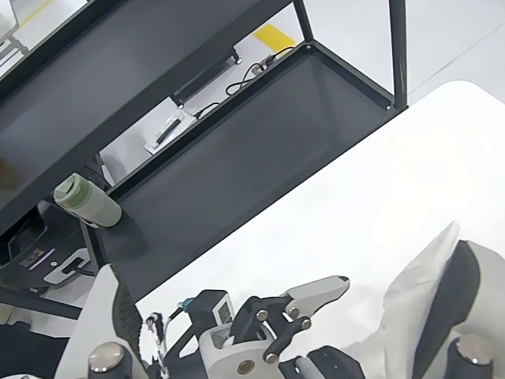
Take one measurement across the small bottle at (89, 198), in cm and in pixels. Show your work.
Real span ≈ 7.5 cm
Endpoints: (80, 216), (97, 186)
Apparent span = √((97 − 80)² + (216 − 186)²) = 34 px
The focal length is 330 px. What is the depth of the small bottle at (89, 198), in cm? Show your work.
Depth = focal length × real span ÷ apparent span = 330 × 7.5 ÷ 34 = 72.8 cm
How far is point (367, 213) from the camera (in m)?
0.402
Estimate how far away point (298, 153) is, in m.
0.733
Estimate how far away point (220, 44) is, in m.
0.407
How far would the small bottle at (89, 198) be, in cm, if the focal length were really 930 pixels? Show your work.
Depth = focal length × real span ÷ apparent span = 930 × 7.5 ÷ 34 = 205.1 cm
